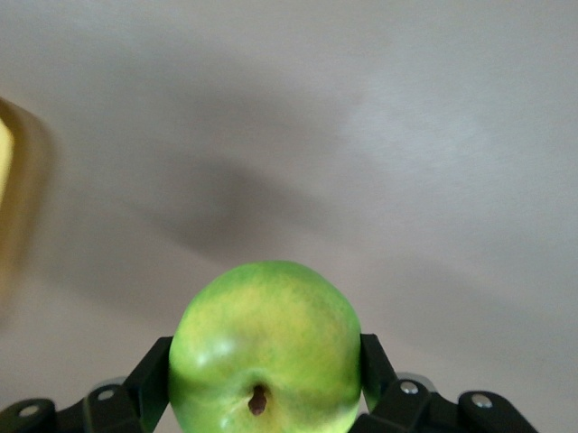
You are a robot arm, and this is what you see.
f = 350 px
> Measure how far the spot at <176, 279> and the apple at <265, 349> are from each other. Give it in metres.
Around 0.241 metres, point to point.
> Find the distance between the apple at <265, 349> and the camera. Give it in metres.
Roughly 0.125 metres from the viewpoint.
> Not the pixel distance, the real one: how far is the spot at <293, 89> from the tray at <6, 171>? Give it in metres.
About 0.254 metres.
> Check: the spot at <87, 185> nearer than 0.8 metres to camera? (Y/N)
Y
